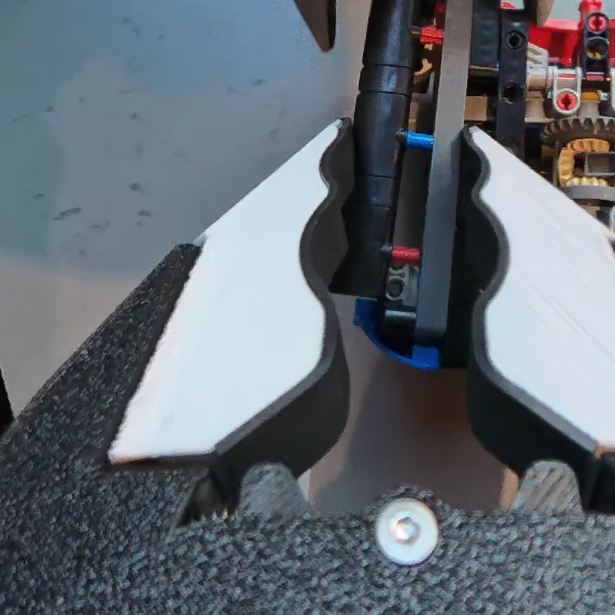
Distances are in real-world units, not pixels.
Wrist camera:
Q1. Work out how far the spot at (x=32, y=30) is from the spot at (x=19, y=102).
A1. 3.0 centimetres.

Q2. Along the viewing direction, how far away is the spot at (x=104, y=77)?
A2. 21.5 centimetres.

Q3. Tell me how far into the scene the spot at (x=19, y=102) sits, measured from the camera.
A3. 22.1 centimetres.

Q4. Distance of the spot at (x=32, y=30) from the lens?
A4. 21.9 centimetres.

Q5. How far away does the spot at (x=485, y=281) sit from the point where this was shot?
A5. 10.3 centimetres.

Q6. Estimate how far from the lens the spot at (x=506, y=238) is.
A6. 9.0 centimetres.

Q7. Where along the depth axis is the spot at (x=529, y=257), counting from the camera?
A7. 8.6 centimetres.

